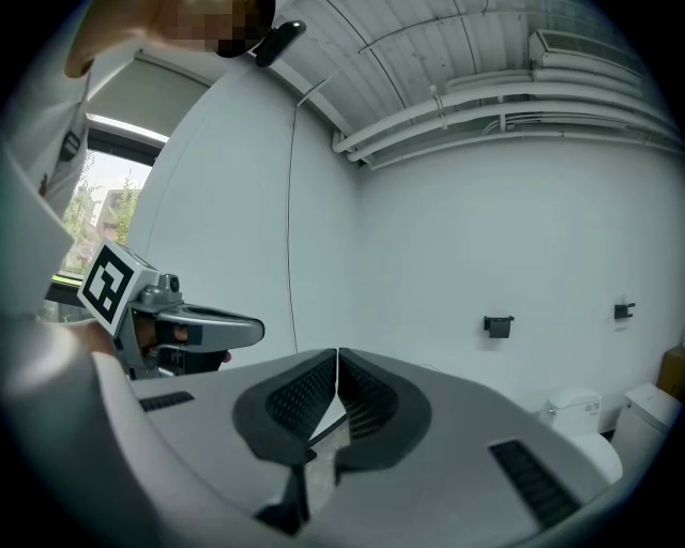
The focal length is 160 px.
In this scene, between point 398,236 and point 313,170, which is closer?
point 313,170

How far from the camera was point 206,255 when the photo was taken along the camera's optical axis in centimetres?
59.2

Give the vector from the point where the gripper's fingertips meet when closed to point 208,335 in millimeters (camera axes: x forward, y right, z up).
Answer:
(10, -114, -5)

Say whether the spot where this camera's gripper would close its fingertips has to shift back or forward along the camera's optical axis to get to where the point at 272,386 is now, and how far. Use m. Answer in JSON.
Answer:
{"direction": "back", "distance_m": 0.051}

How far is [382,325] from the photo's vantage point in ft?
4.33

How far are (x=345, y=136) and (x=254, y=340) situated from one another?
5.946 ft

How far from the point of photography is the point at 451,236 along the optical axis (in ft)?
3.50

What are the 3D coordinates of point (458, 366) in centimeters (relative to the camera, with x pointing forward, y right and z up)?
(90.3, 82.5, -67.4)

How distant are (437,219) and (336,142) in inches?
44.86

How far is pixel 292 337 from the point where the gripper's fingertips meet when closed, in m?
0.93

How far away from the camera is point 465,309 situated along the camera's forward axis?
0.95 m

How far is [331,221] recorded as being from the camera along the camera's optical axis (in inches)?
49.88

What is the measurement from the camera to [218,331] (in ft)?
0.41

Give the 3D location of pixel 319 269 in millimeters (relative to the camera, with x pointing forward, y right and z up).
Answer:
(1136, -161, 17)

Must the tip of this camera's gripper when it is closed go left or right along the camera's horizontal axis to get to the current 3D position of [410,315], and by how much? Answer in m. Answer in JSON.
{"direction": "right", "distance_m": 0.543}

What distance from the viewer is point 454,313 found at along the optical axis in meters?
0.99

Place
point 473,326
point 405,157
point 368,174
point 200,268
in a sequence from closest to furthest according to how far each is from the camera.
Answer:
1. point 200,268
2. point 473,326
3. point 405,157
4. point 368,174

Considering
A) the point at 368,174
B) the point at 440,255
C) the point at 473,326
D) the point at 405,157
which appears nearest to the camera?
the point at 473,326

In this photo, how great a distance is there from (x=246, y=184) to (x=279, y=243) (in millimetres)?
381

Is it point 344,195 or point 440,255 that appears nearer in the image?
point 440,255

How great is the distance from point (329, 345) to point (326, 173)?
1394mm

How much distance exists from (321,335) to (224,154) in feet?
4.15

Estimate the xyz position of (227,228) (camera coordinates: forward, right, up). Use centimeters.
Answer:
(67.1, -55.2, 20.7)

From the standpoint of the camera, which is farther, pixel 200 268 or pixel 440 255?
pixel 440 255

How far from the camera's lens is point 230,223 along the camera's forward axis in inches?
26.91

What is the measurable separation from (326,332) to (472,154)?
1895 mm

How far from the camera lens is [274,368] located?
2.85 inches
